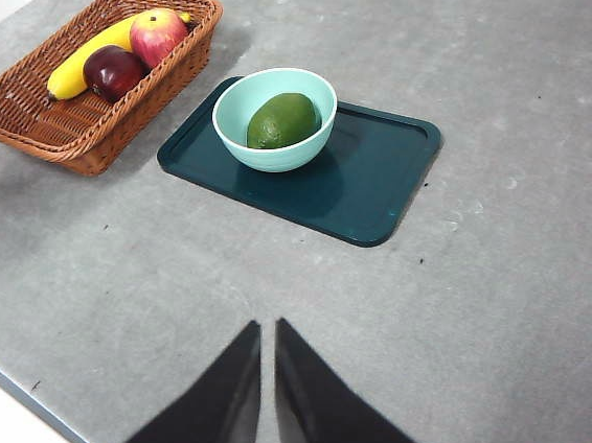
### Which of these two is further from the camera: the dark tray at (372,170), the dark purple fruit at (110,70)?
dark purple fruit

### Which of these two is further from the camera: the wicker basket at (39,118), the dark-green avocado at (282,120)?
wicker basket

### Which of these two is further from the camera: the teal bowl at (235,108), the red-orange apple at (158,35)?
red-orange apple

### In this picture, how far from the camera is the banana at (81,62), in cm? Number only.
57.0

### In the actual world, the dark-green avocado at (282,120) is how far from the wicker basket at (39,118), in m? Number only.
0.327

